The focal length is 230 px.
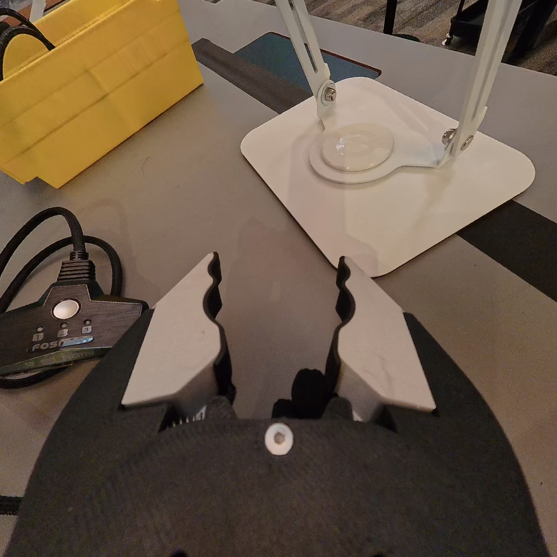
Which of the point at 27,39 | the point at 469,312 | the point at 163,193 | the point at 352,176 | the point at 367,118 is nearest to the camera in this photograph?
the point at 469,312

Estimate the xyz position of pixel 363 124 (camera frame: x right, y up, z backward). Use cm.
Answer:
(8.1, 14.6, -22.2)

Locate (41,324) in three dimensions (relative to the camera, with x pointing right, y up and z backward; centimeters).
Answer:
(-16.0, -3.1, -15.8)

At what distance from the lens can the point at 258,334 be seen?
16.8 centimetres

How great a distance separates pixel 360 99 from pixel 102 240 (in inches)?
12.06

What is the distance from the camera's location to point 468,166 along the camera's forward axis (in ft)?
0.60

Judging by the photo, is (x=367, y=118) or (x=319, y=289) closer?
(x=319, y=289)

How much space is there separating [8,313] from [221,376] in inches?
7.29

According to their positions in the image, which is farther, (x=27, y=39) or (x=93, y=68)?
(x=27, y=39)

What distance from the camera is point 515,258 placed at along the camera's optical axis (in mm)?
150

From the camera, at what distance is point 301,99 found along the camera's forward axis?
0.930 feet

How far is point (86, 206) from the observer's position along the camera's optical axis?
0.29 m

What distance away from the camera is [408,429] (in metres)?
0.06

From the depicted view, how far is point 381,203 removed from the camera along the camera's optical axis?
187 mm

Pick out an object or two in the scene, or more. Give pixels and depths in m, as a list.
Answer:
- desk (180,205): 0.250 m
- switch (64,328): 0.161 m

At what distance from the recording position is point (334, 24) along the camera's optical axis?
0.35 m

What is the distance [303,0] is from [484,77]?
0.479ft

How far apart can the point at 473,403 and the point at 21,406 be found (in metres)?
0.29
